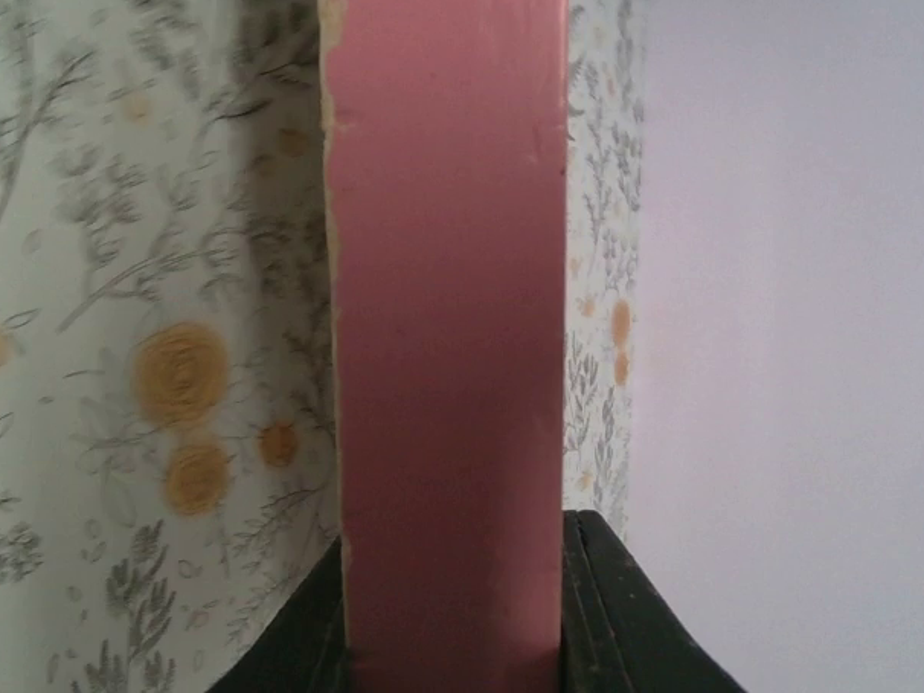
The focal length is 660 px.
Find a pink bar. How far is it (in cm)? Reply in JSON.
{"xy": [441, 29], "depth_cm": 6.7}
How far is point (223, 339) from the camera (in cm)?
25.5
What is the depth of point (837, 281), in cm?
48.7
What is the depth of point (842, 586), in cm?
49.6
